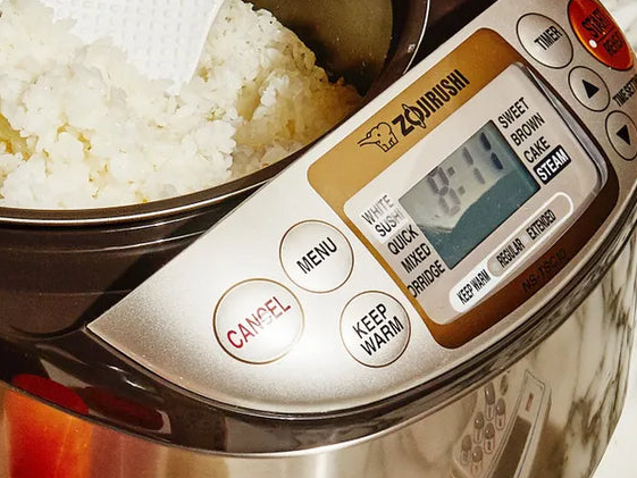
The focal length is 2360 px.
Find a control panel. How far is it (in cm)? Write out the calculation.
Position in the image: (412, 220)
Edge pixels: (177, 384), (631, 63)
Size in pixels = √((631 − 177)² + (384 − 63)²) = 556 px
Real size ≈ 13.2 cm
Distance = focal length × real size ÷ size in pixels = 2360 × 13.2 ÷ 556 = 56.0 cm
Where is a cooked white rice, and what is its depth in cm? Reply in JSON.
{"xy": [66, 111], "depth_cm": 60.4}
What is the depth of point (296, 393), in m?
0.539
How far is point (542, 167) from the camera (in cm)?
57.7
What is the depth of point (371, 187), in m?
0.558
